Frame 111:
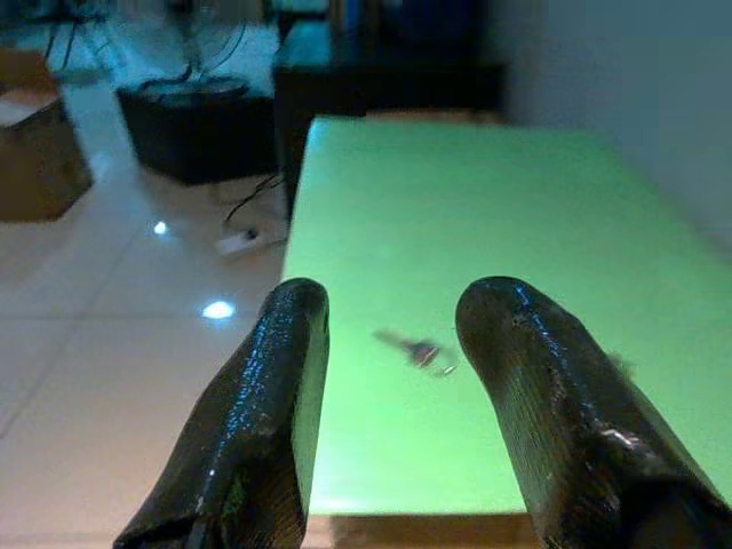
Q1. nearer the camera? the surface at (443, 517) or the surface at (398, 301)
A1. The surface at (443, 517) is nearer.

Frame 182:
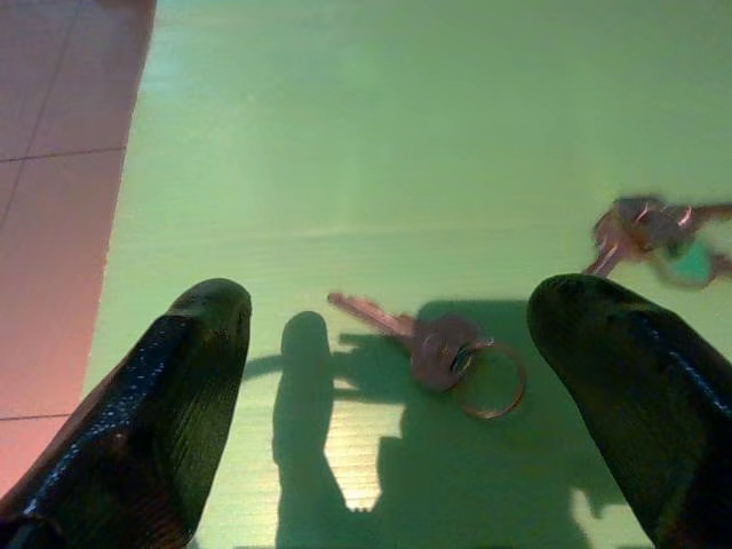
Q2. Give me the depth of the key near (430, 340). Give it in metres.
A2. Somewhere near 0.141 m.

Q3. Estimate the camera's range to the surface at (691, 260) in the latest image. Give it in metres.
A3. The camera is 0.147 m from the surface at (691, 260) in the latest image.

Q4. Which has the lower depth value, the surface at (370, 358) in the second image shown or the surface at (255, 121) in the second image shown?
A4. The surface at (370, 358) in the second image shown, it seems.

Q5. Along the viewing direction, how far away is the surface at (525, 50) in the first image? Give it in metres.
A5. About 0.925 m.

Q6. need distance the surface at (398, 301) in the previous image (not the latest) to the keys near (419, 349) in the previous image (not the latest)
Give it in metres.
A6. Roughly 0.058 m in a straight line.

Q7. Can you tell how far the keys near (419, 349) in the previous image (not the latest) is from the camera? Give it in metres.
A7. Depth: 0.368 m.

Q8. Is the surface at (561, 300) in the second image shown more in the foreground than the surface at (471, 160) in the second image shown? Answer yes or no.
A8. Yes.

